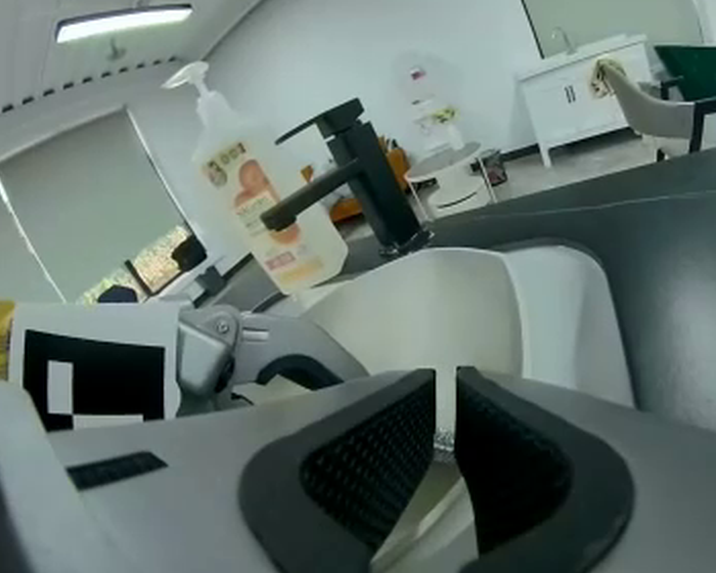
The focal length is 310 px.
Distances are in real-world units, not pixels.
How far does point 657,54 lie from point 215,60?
15.191ft

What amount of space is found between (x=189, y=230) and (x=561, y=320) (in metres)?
4.30

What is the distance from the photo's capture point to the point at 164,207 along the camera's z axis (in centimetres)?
357.7

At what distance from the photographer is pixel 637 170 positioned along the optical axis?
22.0cm

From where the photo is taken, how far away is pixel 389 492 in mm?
89

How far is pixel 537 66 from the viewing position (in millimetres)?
1640

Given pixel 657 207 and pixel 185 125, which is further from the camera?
pixel 185 125

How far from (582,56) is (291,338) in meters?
2.57

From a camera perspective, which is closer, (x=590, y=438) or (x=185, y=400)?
(x=590, y=438)

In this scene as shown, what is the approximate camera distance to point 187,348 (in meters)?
0.13

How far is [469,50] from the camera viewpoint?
1.98 meters

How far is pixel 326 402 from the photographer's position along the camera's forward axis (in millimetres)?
89

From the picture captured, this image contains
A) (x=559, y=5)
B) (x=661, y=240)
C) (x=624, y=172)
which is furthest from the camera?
(x=559, y=5)

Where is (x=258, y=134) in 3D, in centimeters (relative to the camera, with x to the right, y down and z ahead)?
(-11.5, -15.9, 31.6)

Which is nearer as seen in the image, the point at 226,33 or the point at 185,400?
the point at 185,400

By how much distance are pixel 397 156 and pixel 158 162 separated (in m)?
2.89

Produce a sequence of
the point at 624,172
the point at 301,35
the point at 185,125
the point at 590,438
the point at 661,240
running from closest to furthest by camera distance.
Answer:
1. the point at 590,438
2. the point at 661,240
3. the point at 624,172
4. the point at 301,35
5. the point at 185,125

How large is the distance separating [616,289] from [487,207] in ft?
0.69

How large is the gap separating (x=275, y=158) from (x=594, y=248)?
32.6 centimetres

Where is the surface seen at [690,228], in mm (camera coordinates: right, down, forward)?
(237, -30, 140)

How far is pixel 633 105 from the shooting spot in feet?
2.09

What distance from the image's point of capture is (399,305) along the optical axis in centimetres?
33.6

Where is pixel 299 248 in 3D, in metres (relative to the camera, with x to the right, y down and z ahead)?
(-0.071, -0.044, 0.383)
